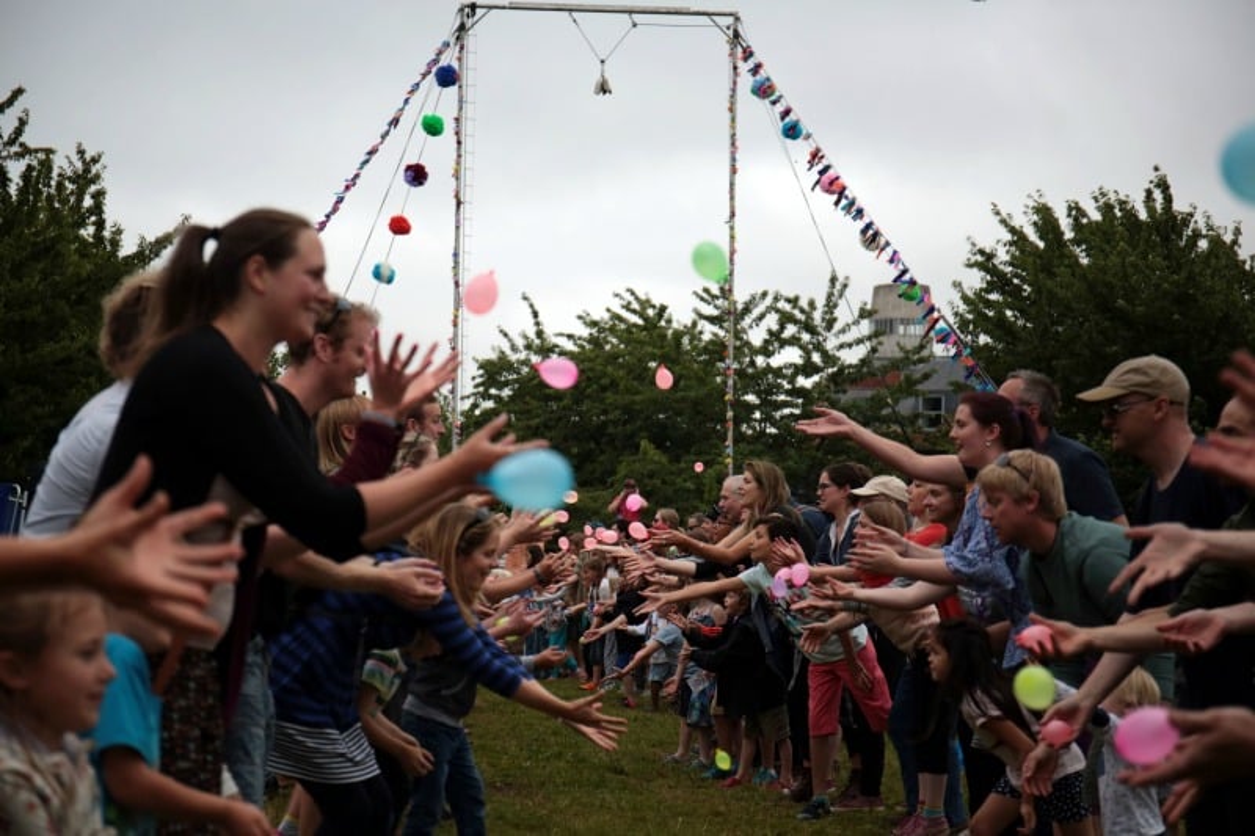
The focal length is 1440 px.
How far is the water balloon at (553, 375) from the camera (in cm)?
700.4
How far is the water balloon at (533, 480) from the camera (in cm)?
384.0
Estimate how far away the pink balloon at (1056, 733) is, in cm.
419.1
